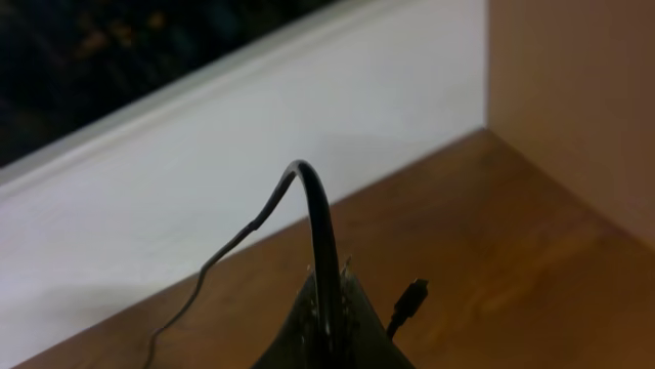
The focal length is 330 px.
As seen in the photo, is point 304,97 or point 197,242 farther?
point 197,242

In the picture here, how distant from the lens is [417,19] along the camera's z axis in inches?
21.99

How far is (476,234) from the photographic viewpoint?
619mm

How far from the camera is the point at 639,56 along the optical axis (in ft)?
1.312

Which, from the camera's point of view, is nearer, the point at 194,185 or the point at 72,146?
the point at 72,146

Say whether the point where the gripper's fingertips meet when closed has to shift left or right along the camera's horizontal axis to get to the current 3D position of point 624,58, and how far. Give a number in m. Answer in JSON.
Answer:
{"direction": "right", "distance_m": 0.379}

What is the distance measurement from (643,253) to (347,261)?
47.9 cm

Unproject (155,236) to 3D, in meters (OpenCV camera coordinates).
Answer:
(-0.332, 0.105, 0.649)

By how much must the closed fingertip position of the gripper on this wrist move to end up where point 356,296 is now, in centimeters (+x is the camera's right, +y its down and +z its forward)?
(0.8, -0.9, -1.9)

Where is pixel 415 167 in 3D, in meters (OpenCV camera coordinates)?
(0.209, -0.035, 0.765)

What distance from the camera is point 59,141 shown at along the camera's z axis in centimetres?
52.3

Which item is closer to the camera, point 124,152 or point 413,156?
point 124,152

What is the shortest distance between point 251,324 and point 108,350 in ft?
1.072

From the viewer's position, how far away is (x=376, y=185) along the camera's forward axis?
0.767 meters

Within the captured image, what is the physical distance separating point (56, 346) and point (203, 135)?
0.620 m

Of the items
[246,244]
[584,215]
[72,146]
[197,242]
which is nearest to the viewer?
[72,146]

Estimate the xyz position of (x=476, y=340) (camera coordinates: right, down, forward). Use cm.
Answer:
(23.5, 24.3, 50.9)

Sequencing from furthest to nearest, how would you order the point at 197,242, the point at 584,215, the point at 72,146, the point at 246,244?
the point at 246,244, the point at 197,242, the point at 584,215, the point at 72,146

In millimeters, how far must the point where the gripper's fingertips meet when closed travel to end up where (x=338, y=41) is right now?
511

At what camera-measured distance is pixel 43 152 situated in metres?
0.520

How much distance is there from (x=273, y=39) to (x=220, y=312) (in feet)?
1.726

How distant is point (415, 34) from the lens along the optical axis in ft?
1.882

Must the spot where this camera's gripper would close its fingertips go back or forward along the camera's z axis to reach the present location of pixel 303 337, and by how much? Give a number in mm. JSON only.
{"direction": "back", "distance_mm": 35}

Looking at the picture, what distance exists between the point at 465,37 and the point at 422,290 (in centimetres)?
46.9

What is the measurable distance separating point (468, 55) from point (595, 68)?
0.228 meters

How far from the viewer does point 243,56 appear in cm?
52.5

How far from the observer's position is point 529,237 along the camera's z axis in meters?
0.585
